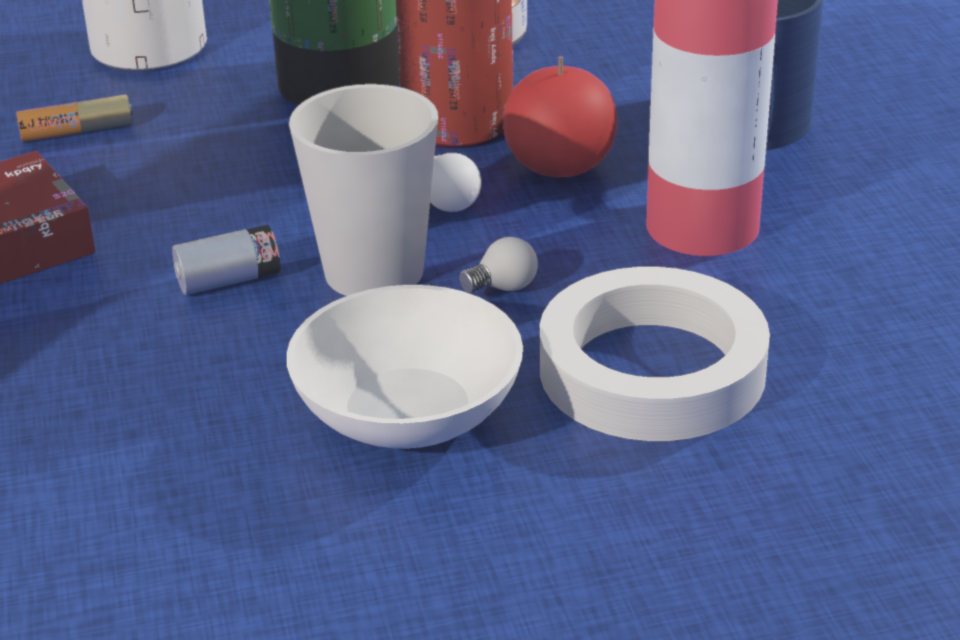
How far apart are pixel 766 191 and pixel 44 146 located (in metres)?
0.42

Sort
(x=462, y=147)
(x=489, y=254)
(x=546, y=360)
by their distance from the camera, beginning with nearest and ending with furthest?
(x=546, y=360), (x=489, y=254), (x=462, y=147)

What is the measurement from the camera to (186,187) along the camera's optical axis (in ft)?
3.21

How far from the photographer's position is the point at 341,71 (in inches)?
40.80

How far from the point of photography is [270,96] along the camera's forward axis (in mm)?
1068

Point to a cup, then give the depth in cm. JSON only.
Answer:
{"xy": [367, 188], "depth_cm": 83.6}

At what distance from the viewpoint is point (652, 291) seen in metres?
0.85

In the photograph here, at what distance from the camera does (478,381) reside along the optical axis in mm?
810

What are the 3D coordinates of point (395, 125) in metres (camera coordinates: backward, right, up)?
(-0.886, -0.043, 0.099)

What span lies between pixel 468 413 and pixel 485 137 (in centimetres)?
29.3

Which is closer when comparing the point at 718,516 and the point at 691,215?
the point at 718,516

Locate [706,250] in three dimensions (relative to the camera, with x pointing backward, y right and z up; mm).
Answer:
(-907, 118, 36)

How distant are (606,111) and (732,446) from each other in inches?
9.69

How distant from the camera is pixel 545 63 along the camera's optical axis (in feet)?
3.60

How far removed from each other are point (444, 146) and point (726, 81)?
21.0 cm

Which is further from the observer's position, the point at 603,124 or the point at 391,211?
the point at 603,124

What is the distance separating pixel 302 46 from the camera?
1031 mm

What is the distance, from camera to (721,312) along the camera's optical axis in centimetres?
82.9

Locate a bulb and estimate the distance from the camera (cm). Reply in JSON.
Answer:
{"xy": [454, 182], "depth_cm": 93.0}
